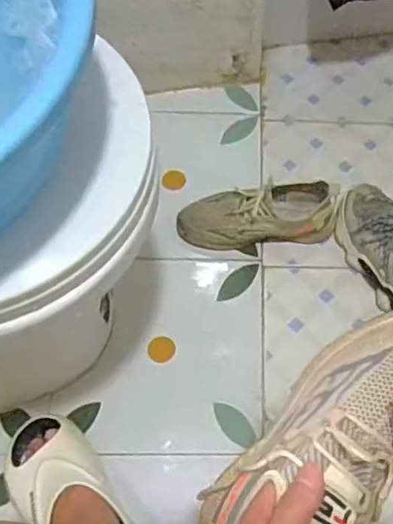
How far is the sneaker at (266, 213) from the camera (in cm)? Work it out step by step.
Edge pixels: (178, 234), (338, 201)
Real span parallel to the image plane ≈ 25.4 cm
Span in the image = √((338 - 178)² + (234 - 201)²) = 163 px
Focal length ≈ 590 px
Distance = focal length · real span / span in the image = 590 · 25.4 / 163 = 91.9 cm
